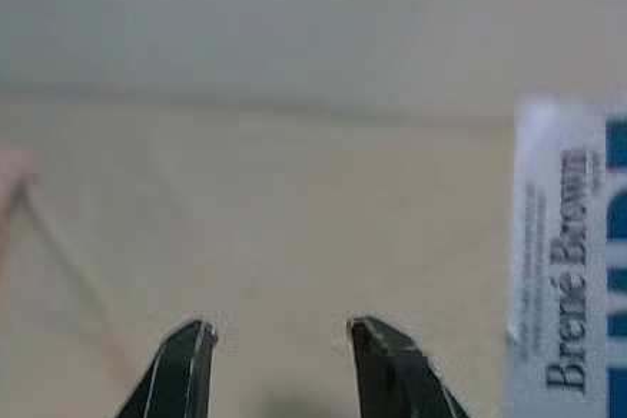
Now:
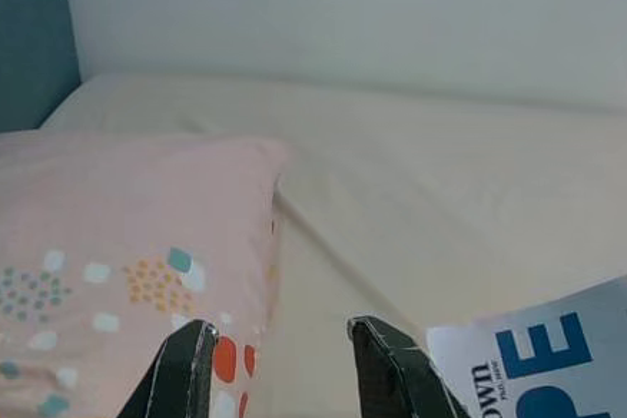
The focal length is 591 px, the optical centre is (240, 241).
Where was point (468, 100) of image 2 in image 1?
[253, 110]
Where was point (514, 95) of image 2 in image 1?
[295, 104]
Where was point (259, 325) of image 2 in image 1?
out of view
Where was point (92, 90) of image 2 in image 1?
out of view
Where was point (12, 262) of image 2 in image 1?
out of view
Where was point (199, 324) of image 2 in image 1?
on the gripper
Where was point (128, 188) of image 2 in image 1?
out of view
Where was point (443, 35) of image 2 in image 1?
[218, 49]
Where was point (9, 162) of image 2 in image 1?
out of view
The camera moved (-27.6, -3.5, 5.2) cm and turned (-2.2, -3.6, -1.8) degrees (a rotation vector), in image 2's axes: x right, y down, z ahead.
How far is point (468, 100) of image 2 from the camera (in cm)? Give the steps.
Same point in image 1: (253, 110)
Lens distortion: small
Without the rotation = (253, 110) rotated by (2.2, 3.6, 1.8) degrees = (295, 87)
Parallax in x = 295 - 468 = -173 px
Pixels from centre = 295 - 240 = 55 px
Depth = (focal length * move right - pixels from centre * move ahead) / parallax = (591 * (-27.6) - 55 * 5.2) / (-173) = (-16311.6 - 286) / (-173) = -16597.6 / (-173) = 95.9 cm
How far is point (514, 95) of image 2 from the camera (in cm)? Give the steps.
Same point in image 1: (295, 104)
Lens distortion: small
Without the rotation = (295, 104) rotated by (2.2, 3.6, 1.8) degrees = (338, 81)
Parallax in x = 338 - 514 = -176 px
Pixels from centre = 338 - 240 = 98 px
Depth = (focal length * move right - pixels from centre * move ahead) / parallax = (591 * (-27.6) - 98 * 5.2) / (-176) = (-16311.6 - 509.6) / (-176) = -16821.2 / (-176) = 95.6 cm
